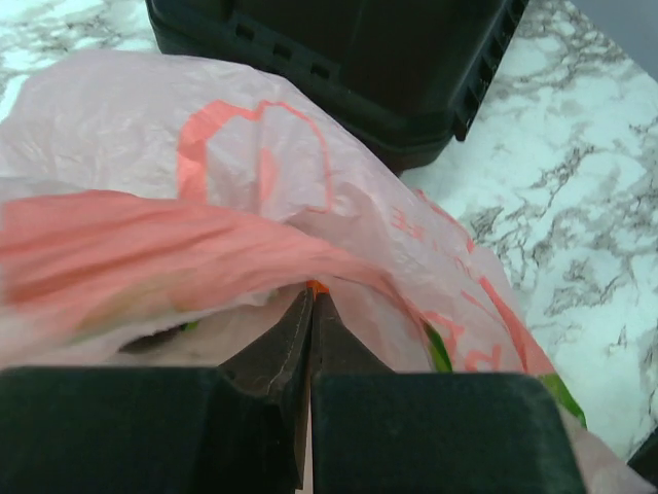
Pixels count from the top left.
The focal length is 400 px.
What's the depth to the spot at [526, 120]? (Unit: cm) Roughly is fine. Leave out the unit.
41
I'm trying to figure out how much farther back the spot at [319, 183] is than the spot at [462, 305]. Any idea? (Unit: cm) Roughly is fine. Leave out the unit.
2
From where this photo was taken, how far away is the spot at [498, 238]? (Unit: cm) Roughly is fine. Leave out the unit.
35
